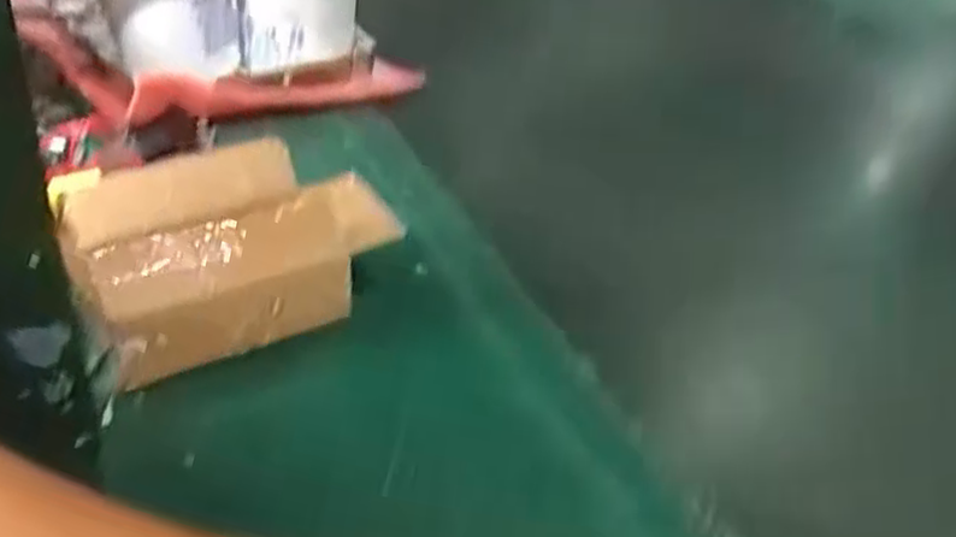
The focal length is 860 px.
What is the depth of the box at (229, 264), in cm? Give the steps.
Endpoints: (83, 307), (389, 207)
Real span ≈ 20.0 cm
Span in pixels = sqrt((389 - 83)^2 + (307 - 207)^2) = 322 px
Distance = focal length * real span / span in pixels = 860 * 20.0 / 322 = 53.4 cm
